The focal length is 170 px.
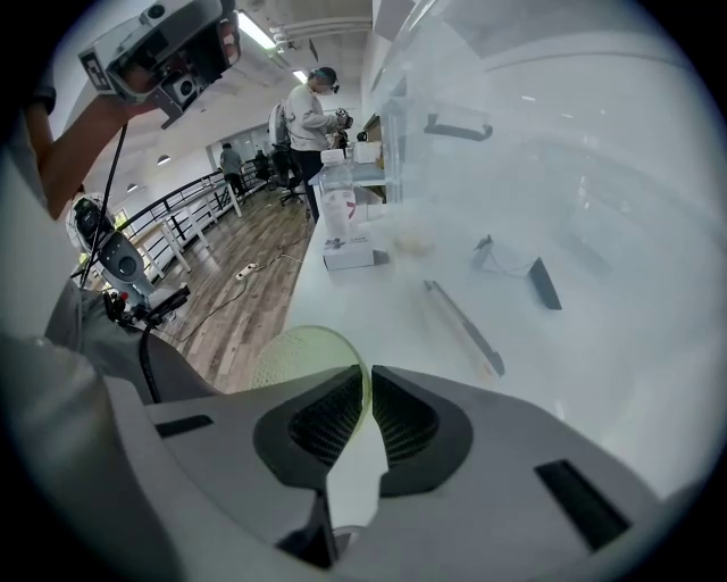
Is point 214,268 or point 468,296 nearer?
point 468,296

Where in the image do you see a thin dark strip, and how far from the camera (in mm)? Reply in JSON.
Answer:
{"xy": [479, 341], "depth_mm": 199}

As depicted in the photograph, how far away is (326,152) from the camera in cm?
25.3

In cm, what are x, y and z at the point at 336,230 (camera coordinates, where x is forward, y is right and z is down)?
(33.1, -5.7, -11.6)

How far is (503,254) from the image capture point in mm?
253

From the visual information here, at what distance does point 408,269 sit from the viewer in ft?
1.000

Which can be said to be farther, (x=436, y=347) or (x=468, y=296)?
(x=468, y=296)

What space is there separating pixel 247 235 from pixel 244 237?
0.131 feet

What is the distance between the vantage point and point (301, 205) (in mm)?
2926

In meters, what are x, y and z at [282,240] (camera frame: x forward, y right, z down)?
(2.049, -1.068, -0.613)

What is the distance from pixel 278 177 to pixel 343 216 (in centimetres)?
333.1

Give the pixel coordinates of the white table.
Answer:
(568, 376)

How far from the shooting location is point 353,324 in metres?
0.236

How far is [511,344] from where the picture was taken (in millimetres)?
188

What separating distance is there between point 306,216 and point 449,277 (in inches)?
107.60

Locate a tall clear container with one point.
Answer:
[337, 206]

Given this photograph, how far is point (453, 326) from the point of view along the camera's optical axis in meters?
0.219

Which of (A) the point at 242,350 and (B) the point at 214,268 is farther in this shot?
(B) the point at 214,268

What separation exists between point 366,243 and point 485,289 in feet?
0.740

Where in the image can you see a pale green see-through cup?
[298,356]

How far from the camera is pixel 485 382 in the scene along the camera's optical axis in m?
0.164
